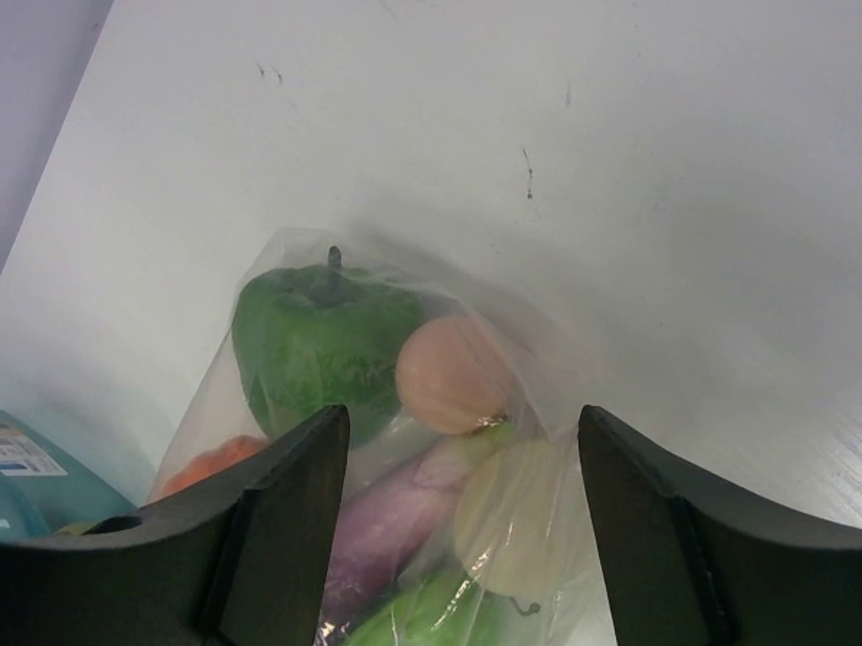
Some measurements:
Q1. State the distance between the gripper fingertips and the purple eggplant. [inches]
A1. 4.1 in

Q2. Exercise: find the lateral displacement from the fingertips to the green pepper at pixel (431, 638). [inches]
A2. 0.5 in left

